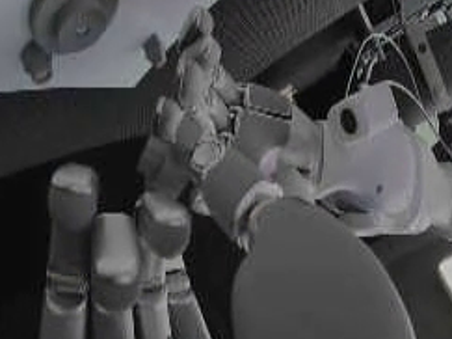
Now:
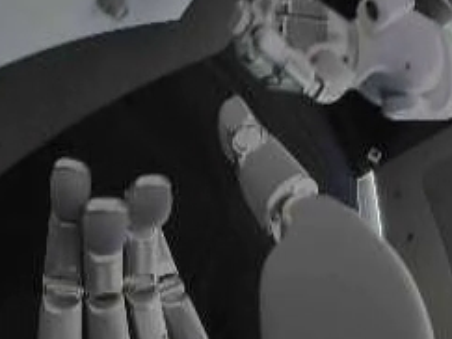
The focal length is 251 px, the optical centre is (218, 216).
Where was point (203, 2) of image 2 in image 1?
[163, 76]
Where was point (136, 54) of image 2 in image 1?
[82, 118]
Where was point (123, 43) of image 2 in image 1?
[64, 104]
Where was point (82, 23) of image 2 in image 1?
[6, 76]
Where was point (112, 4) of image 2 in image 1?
[33, 63]
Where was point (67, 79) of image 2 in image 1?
out of view
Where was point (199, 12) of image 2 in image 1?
[159, 85]
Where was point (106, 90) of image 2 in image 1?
[48, 148]
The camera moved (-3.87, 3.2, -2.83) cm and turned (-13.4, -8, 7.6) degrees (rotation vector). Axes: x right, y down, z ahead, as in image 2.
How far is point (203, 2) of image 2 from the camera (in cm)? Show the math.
Same point in image 1: (163, 76)
Lens distortion: too large to triangulate
Depth by eye ≈ 33.1 cm
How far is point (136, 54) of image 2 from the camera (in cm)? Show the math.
Same point in image 1: (82, 118)
Lens distortion: too large to triangulate
Depth by eye ≈ 31.0 cm
